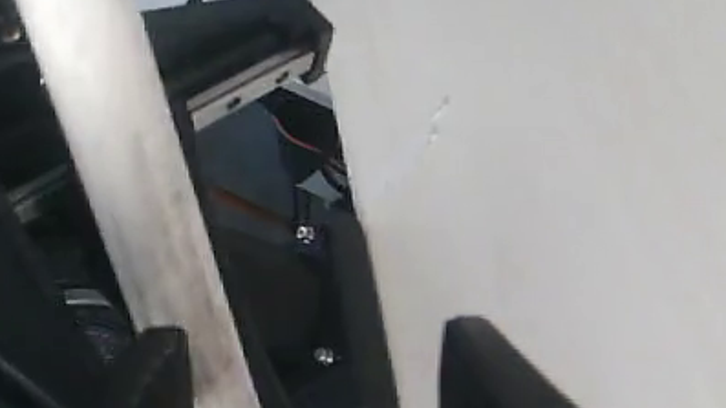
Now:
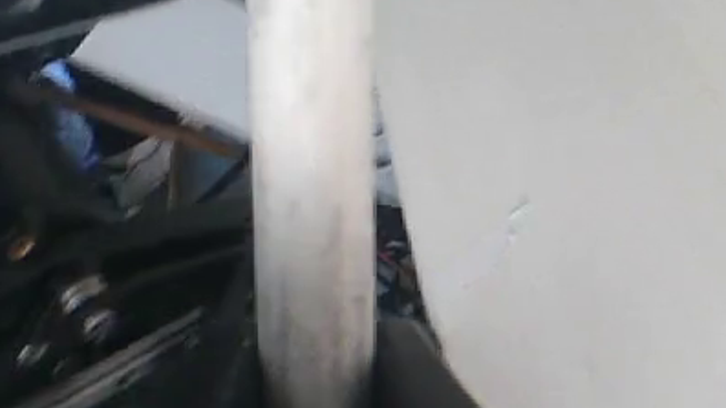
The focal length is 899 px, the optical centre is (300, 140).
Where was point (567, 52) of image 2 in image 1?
out of view
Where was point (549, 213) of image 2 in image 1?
[470, 112]
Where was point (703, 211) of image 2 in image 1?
[609, 109]
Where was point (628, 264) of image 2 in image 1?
[538, 160]
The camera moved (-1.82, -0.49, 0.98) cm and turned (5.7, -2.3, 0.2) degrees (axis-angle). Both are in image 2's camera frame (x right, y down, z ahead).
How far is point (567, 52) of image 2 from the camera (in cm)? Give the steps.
Same point in image 1: out of view, so can't triangulate
Depth by eye ≈ 50.5 cm
